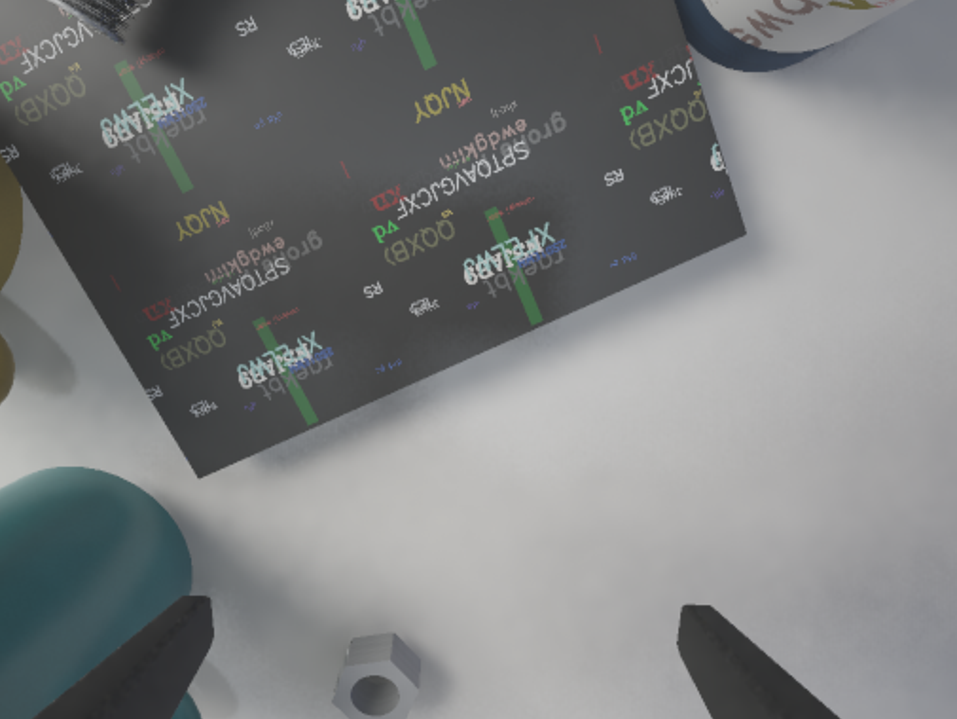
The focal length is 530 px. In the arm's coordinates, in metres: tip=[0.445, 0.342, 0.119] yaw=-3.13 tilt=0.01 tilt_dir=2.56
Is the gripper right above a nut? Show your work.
Nut: at (376, 697)
Where the gripper would land: (446, 460)
Error right in the picture ≈ -0.024 m
Error up in the picture ≈ -0.086 m
Picture right, in the arm's axes = (cos(yaw), sin(yaw)) = (cos(-3.13), sin(-3.13)) = (-1.000, -0.012)
Picture up, in the arm's axes = (-sin(yaw), cos(yaw)) = (0.012, -1.000)
Move = error right × picture right + error up × picture up = -0.024 × (-1.000, -0.012) + (-0.086) × (0.012, -1.000) = (0.023, 0.086) m
New position = tip + move = (0.445, 0.342) + (0.023, 0.086) = (0.468, 0.428) m
Distance to move = √(0.023² + 0.086²) = 0.089 m
Lined up (within 0.02 m)? 0.089 ≥ 0.02, so no
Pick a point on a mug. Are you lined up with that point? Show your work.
Mug: at (0, 636)
Where the gripper would land: (446, 460)
Error right in the picture ≈ -0.095 m
Error up in the picture ≈ -0.016 m
Picture right, in the arm's axes = (cos(yaw), sin(yaw)) = (cos(-3.13), sin(-3.13)) = (-1.000, -0.012)
Picture up, in the arm's axes = (-sin(yaw), cos(yaw)) = (0.012, -1.000)
Move = error right × picture right + error up × picture up = -0.095 × (-1.000, -0.012) + (-0.016) × (0.012, -1.000) = (0.095, 0.017) m
New position = tip + move = (0.445, 0.342) + (0.095, 0.017) = (0.540, 0.359) m
Distance to move = √(0.095² + 0.017²) = 0.097 m
Lined up (within 0.02 m)? 0.097 ≥ 0.02, so no
